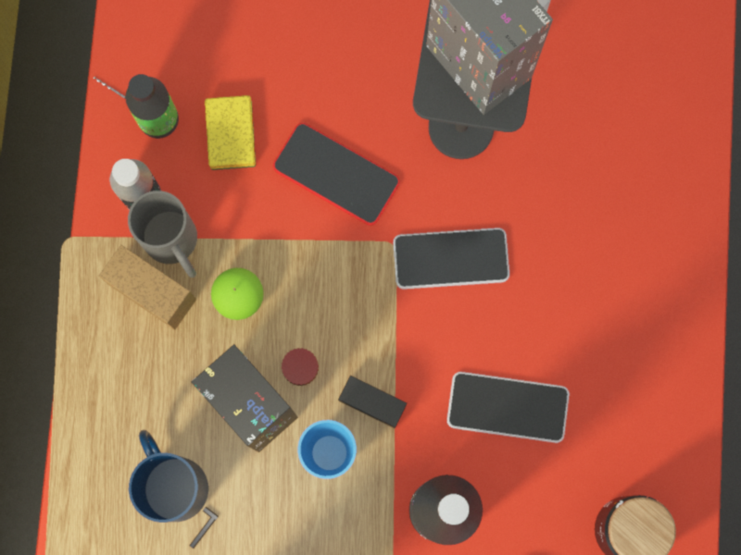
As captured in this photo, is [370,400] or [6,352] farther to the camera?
[6,352]

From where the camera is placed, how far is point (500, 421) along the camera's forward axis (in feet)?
5.694

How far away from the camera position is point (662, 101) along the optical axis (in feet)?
5.942

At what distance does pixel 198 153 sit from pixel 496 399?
48.6cm

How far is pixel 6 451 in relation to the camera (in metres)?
2.452

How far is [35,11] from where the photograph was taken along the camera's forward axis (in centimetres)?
258.5

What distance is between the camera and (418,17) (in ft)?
6.005

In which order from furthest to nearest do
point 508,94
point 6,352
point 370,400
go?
point 6,352 > point 370,400 > point 508,94

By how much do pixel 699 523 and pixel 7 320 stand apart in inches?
51.49

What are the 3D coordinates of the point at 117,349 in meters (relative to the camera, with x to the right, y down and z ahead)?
(-0.314, 0.089, 1.759)

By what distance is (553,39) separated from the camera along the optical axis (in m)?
1.825

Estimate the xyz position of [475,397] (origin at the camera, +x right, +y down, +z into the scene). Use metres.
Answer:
(0.129, 0.147, 1.740)

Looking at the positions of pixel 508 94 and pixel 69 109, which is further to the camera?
pixel 69 109

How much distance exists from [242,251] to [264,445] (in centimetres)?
24.7

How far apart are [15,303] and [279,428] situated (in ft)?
3.198

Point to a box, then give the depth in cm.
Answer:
[488, 44], 131.0 cm

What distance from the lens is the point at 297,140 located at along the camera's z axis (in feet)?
5.889

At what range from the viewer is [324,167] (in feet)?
5.869
